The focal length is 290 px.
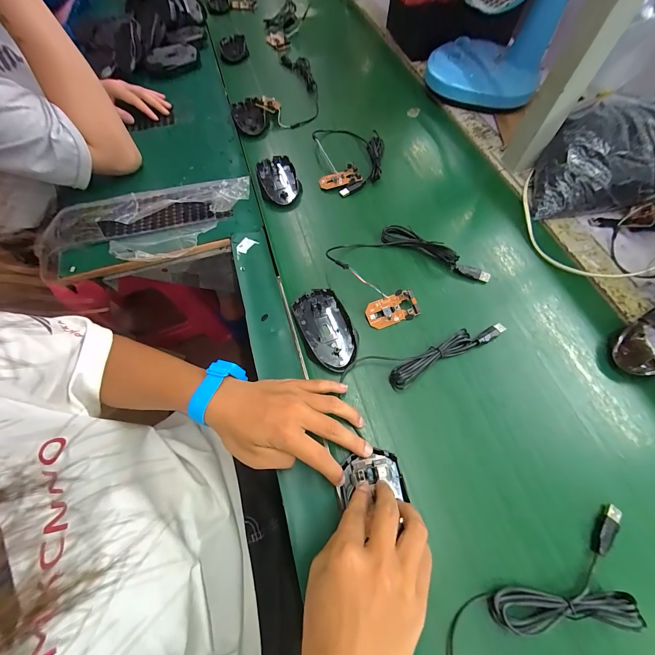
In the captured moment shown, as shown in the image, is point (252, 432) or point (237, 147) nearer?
point (252, 432)

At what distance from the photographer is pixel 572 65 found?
1.173 ft

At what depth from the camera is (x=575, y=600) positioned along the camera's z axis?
24.4 centimetres

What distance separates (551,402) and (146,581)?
48.3 cm

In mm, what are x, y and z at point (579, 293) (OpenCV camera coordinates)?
(345, -46, 396)

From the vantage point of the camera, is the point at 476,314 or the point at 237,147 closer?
the point at 476,314

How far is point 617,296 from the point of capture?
38.0 centimetres

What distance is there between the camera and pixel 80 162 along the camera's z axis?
0.420 metres

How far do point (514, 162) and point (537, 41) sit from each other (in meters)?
0.261

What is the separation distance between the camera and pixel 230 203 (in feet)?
1.472

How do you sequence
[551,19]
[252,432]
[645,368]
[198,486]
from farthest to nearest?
1. [551,19]
2. [198,486]
3. [645,368]
4. [252,432]

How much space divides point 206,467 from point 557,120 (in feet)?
2.272

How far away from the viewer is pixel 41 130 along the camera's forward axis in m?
0.392

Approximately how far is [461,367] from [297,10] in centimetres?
103.3

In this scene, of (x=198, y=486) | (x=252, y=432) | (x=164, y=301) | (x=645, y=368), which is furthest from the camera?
(x=164, y=301)

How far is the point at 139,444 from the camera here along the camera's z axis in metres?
0.394

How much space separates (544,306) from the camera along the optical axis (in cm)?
37.9

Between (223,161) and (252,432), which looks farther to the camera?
(223,161)

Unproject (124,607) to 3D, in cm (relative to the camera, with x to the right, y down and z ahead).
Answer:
(-20.3, 27.9, 28.9)

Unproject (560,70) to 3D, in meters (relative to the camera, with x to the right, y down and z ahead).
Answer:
(0.300, -0.331, 0.371)

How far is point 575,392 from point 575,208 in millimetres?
280

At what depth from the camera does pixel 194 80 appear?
0.619 m

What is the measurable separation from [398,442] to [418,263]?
242 millimetres
